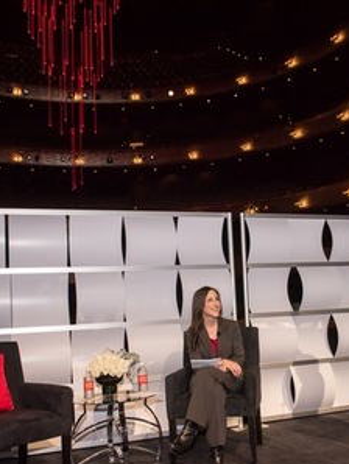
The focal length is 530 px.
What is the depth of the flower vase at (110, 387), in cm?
347.9
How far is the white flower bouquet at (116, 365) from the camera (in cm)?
342.4
